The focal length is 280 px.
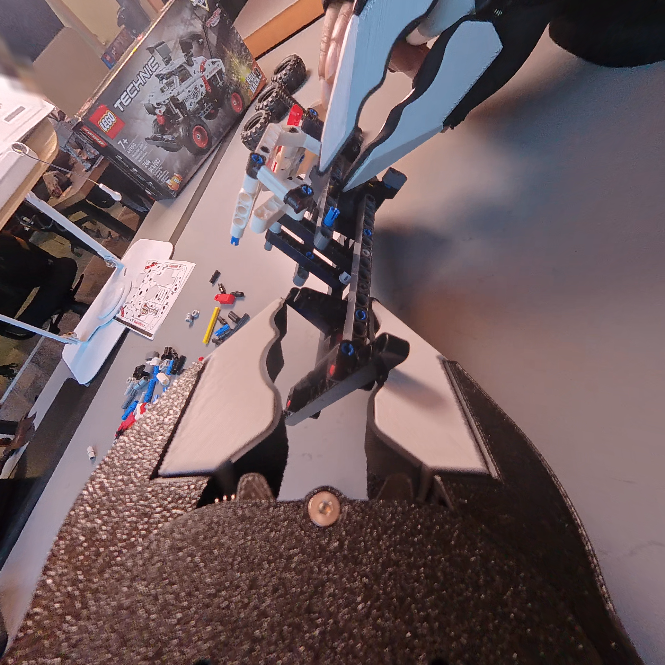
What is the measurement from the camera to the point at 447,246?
0.19 m

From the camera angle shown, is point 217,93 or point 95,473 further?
point 217,93

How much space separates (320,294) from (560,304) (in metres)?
0.12

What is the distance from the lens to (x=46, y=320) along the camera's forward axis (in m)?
1.69

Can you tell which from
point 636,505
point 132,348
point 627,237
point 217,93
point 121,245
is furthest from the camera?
point 121,245

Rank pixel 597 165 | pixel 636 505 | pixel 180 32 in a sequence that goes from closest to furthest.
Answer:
pixel 636 505, pixel 597 165, pixel 180 32

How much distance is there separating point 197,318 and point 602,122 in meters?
0.36

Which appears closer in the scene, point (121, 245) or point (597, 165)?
point (597, 165)

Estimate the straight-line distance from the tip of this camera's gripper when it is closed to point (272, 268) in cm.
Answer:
14.3

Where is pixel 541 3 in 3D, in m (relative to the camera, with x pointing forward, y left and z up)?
(0.133, -0.100, 0.157)

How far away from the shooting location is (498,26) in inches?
5.32

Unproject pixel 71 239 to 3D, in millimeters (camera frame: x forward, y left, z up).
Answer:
(1569, 1468, 525)

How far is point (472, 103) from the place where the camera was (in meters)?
0.15

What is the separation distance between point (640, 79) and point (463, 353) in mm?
200

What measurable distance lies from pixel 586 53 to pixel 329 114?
0.20m

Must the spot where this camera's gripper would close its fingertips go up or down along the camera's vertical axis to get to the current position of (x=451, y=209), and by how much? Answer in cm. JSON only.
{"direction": "up", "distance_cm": 7.4}

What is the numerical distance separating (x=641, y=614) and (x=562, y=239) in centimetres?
16.1

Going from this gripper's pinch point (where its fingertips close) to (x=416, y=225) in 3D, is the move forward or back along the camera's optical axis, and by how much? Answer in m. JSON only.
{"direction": "forward", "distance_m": 0.056}

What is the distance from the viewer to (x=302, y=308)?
128mm

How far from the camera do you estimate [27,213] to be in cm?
137.9

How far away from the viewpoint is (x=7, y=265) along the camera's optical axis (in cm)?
160.0

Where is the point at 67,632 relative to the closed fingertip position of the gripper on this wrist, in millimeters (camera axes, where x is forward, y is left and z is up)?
(-113, 38, -57)

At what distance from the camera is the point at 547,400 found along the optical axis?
130mm

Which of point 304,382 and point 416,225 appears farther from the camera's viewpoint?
point 416,225

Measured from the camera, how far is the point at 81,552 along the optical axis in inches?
1.94

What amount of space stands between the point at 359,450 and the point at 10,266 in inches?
95.00

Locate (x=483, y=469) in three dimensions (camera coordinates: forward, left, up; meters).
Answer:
(0.063, -0.034, -0.031)
